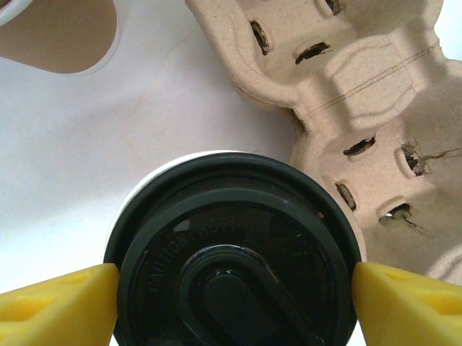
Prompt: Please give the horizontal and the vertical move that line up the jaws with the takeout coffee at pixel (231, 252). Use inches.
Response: 0.1 inches left, 0.6 inches up.

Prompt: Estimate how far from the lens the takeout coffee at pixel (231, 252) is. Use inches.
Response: About 3.3 inches.

